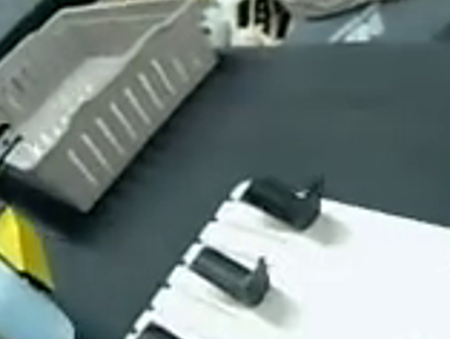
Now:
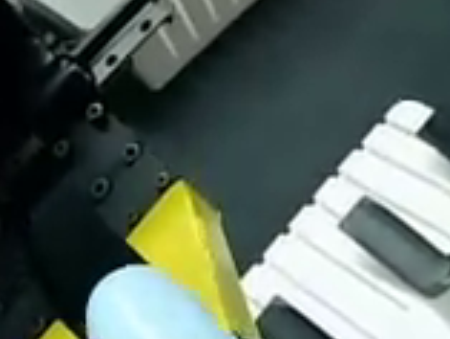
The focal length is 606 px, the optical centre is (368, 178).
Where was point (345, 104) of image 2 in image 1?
[207, 194]
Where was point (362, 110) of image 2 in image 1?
[218, 195]
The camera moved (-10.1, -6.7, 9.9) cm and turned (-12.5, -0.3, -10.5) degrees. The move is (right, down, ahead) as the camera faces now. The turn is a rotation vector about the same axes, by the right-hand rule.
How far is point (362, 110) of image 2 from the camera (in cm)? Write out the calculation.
In image 1: (218, 195)
Lens distortion: small
Without the rotation = (218, 195) rotated by (12.5, 0.3, 10.5) degrees = (230, 34)
Parallax in x = 230 - 362 = -132 px
Pixels from centre = 230 - 368 = -138 px
Depth = (focal length · move right - pixels from centre · move ahead) / parallax = (606 · (-10.1) - (-138) · 9.9) / (-132) = (-6120.6 - (-1366.2)) / (-132) = -4754.4 / (-132) = 36.0 cm
